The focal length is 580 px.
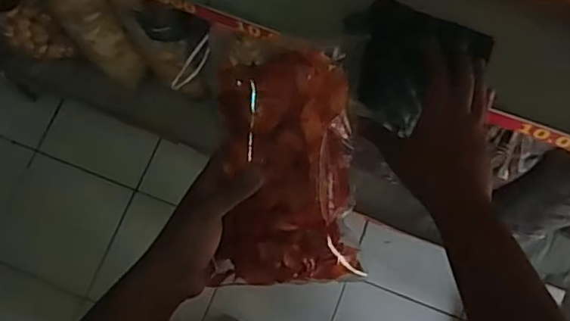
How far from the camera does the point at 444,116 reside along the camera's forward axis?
55.3 cm

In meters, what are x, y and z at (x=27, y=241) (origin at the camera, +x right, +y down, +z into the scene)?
(-0.673, 0.210, 1.515)

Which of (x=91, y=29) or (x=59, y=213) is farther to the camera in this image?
(x=59, y=213)

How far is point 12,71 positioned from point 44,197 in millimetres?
334

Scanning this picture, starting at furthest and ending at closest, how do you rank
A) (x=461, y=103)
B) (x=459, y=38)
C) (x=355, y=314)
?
(x=355, y=314) > (x=459, y=38) > (x=461, y=103)

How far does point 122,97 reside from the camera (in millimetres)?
1495

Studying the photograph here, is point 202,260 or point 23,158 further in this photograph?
point 23,158

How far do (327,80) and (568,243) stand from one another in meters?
0.998

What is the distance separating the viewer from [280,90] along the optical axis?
0.459 metres

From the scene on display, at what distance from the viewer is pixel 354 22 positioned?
0.651 m

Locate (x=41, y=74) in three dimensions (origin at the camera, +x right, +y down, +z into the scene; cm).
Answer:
(-61.5, -21.7, 146.6)

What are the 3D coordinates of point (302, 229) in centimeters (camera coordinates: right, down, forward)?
(1.5, 5.8, 48.5)

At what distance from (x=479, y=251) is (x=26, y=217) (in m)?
1.331

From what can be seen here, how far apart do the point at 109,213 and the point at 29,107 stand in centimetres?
35.6

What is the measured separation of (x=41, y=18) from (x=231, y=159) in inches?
36.42

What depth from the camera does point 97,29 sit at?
1.147 meters

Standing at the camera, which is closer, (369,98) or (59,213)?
(369,98)

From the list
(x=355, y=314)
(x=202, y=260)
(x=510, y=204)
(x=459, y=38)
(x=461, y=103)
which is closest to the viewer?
(x=202, y=260)

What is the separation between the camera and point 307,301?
142.8 centimetres

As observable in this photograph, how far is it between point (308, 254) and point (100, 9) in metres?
0.762

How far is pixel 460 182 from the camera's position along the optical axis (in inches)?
20.76

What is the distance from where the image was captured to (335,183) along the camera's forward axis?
490 millimetres

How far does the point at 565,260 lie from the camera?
4.171 feet
